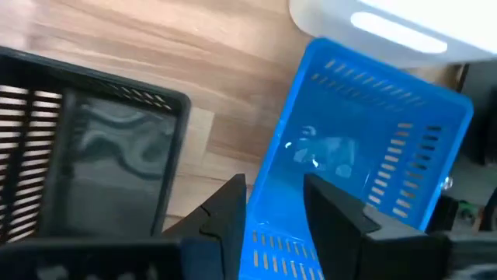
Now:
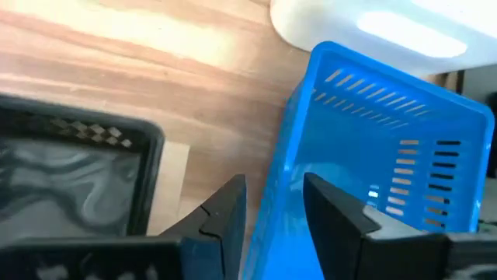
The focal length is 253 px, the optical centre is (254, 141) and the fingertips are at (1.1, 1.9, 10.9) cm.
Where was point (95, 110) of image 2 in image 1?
[149, 82]
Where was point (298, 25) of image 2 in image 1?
[309, 19]
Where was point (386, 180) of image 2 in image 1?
[380, 156]
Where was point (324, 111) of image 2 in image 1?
[328, 93]
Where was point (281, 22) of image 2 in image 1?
[296, 14]
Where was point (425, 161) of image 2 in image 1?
[413, 142]
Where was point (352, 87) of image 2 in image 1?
[347, 75]
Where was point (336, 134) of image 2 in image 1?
[338, 112]
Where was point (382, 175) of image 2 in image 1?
[377, 150]
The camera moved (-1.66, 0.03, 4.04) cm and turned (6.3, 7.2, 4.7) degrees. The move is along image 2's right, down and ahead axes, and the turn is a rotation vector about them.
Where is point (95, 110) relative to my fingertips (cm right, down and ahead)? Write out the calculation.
Match in image 1: (149, 82)
Lens distortion: small
Without the rotation = (149, 82) rotated by (-6.3, -7.2, -4.7) degrees = (108, 118)
Shift in x = 108 − 95 = 13 px
Pixels from centre = 108 − 254 = -146 px
Depth = (focal length × move right − pixels from centre × move ahead) / shift = (253 × (-1.66) − (-146) × 4.04) / 13 = (-419.98 − (-589.84)) / 13 = 169.86 / 13 = 13.1 cm
Right of the camera = (x − centre x) × depth / focal length = (95 − 254) × 13.1 / 253 = -8.2 cm
Down from the camera = (y − centre y) × depth / focal length = (110 − 141) × 13.1 / 253 = -1.6 cm
From the fingertips = (right, down, depth) − fingertips = (-8.2, -1.6, 13.1) − (1.1, 1.9, 10.9) = (-9.3, -3.5, 2.2) cm
Is that point where the fingertips would close? no
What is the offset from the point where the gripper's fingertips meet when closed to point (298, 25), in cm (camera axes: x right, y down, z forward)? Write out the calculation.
Match in image 1: (309, 19)
Lens distortion: small
Without the rotation = (309, 19) rotated by (-6.3, -7.2, -4.7) degrees = (266, 51)
Shift in x = 266 − 298 = -32 px
Pixels from centre = 266 − 254 = 12 px
Depth = (focal length × move right − pixels from centre × move ahead) / shift = (253 × (-1.66) − 12 × 4.04) / (-32) = (-419.98 − 48.48) / (-32) = -468.46 / (-32) = 14.6 cm
Right of the camera = (x − centre x) × depth / focal length = (298 − 254) × 14.6 / 253 = 2.5 cm
Down from the camera = (y − centre y) × depth / focal length = (25 − 141) × 14.6 / 253 = -6.7 cm
From the fingertips = (right, down, depth) − fingertips = (2.5, -6.7, 14.6) − (1.1, 1.9, 10.9) = (1.4, -8.6, 3.7) cm
Is that point where the fingertips would close? no
